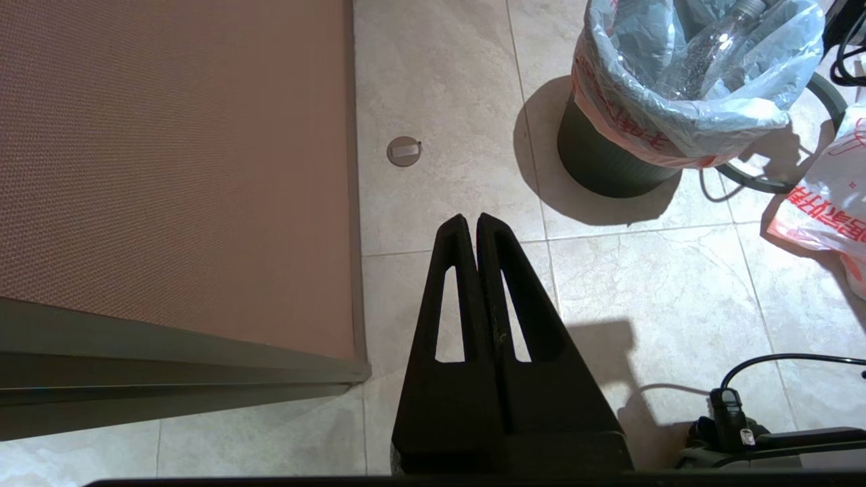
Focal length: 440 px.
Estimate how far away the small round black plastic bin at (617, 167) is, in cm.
70.6
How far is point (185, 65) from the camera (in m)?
0.237
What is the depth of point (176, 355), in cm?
20.1
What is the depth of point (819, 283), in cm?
68.3
